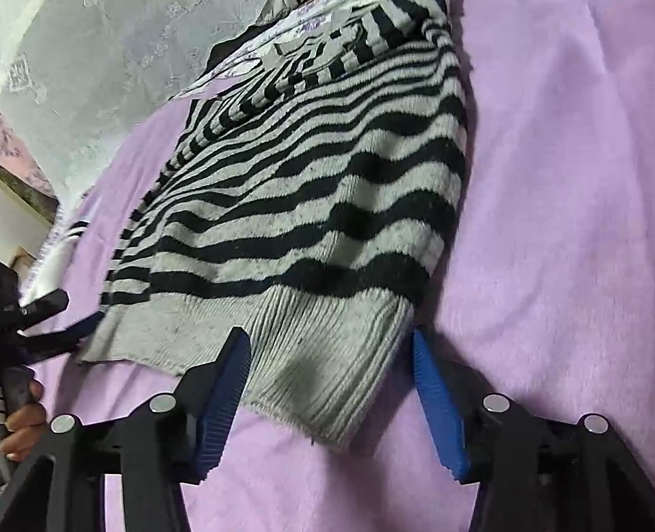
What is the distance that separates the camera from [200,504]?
131 mm

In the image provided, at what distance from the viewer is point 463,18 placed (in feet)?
0.77

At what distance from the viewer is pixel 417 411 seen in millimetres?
106

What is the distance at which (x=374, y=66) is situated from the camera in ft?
0.84

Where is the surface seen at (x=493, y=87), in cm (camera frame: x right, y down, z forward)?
(8.8, -9.4, 15.8)

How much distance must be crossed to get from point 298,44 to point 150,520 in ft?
1.83

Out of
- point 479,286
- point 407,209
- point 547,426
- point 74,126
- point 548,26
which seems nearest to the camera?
point 547,426

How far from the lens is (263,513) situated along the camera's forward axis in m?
0.11

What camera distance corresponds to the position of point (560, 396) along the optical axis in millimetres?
81

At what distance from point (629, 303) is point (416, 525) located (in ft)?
0.30

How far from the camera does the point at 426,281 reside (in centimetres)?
12.6

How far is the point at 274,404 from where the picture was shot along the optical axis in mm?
126

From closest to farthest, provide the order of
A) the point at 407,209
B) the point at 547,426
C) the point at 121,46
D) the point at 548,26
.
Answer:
the point at 547,426
the point at 407,209
the point at 548,26
the point at 121,46

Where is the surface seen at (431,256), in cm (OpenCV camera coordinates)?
(3.8, -0.3, 12.8)

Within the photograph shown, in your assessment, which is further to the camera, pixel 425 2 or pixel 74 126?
pixel 74 126

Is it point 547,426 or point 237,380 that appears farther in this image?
point 237,380

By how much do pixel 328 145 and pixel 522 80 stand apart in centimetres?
12.0

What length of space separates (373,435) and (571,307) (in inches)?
2.98

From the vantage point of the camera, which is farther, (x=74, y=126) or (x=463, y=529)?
(x=74, y=126)

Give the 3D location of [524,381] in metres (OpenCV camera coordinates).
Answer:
(0.057, 0.035, 0.090)

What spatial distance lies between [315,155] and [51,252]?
60.7 cm

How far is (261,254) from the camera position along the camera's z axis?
192mm

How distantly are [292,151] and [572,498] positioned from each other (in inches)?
9.15
